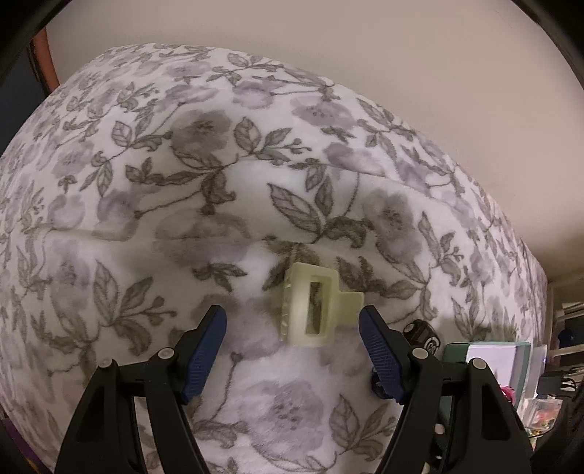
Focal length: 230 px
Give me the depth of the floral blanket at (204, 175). 6.6 inches
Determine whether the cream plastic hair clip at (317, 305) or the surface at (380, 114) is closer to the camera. the cream plastic hair clip at (317, 305)
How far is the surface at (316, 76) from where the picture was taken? 9.5 inches
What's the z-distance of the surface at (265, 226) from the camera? 6.5 inches
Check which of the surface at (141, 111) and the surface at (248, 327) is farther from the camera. the surface at (141, 111)
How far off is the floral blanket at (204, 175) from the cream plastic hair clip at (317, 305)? 5.2 inches
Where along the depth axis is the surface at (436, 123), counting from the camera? 9.2 inches
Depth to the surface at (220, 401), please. 4.8 inches
